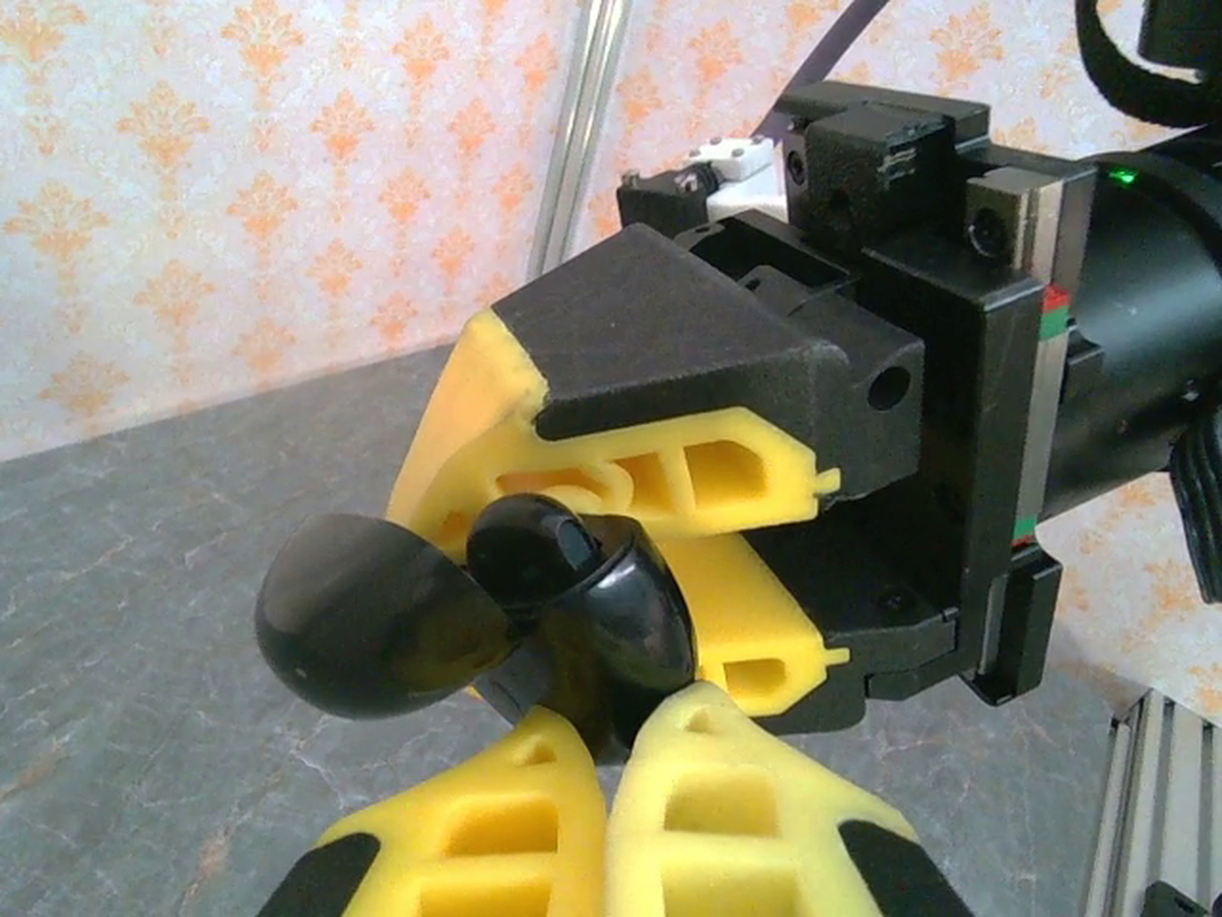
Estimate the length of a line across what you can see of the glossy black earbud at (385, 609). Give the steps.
Physical size ≈ 2.3 cm
Opposite edges: (299, 696), (442, 553)
Apparent size = √((442 - 299)² + (696 - 553)²) = 202 px
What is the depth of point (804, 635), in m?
0.114
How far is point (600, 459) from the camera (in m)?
0.094
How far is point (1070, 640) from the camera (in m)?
0.676
